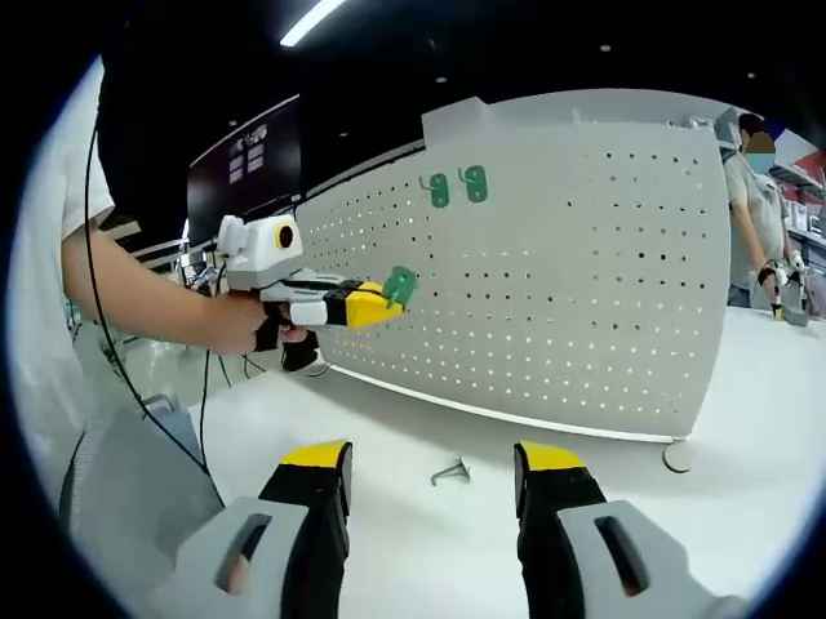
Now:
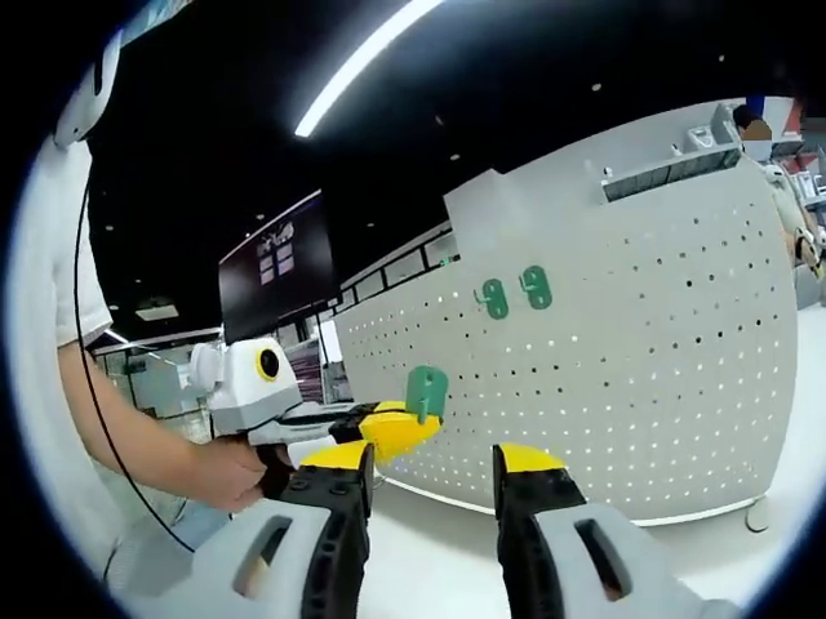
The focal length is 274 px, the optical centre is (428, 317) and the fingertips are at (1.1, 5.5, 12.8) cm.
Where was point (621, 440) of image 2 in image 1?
[559, 354]
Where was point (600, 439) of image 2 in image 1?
[540, 349]
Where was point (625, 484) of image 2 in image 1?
[560, 399]
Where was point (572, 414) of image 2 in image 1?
[516, 321]
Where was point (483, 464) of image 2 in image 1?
[431, 357]
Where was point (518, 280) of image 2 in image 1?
[461, 176]
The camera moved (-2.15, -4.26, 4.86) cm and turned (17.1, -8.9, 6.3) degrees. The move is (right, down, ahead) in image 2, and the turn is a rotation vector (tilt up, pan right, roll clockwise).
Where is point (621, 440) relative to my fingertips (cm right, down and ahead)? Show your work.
In image 1: (559, 354)
Lens distortion: too large to triangulate
Estimated depth ≈ 21.0 cm
Right of the camera ≈ 20.0 cm
Down from the camera ≈ 12.8 cm
Offset = (right, down, depth) − fingertips = (20.0, 12.8, 21.0) − (1.1, 5.5, 12.8) = (18.9, 7.3, 8.2) cm
Between the fingers? no
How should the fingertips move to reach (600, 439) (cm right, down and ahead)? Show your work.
In image 1: (540, 349)
Lens distortion: too large to triangulate
Estimated depth ≈ 22.7 cm
Right of the camera ≈ 18.2 cm
Down from the camera ≈ 13.0 cm
Offset = (right, down, depth) − fingertips = (18.2, 13.0, 22.7) − (1.1, 5.5, 12.8) = (17.1, 7.5, 9.9) cm
Between the fingers? no
